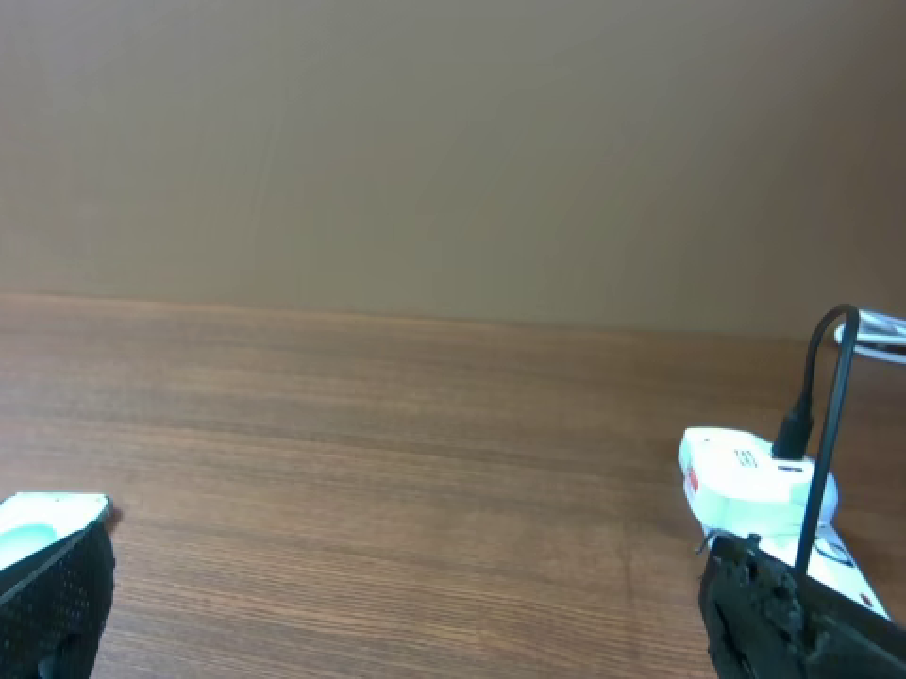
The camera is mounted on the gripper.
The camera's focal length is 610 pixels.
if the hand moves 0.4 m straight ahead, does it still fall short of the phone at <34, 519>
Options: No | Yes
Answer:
No
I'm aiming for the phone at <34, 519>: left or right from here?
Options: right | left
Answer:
left
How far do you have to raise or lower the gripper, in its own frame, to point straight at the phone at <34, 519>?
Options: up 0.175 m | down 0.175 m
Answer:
down 0.175 m
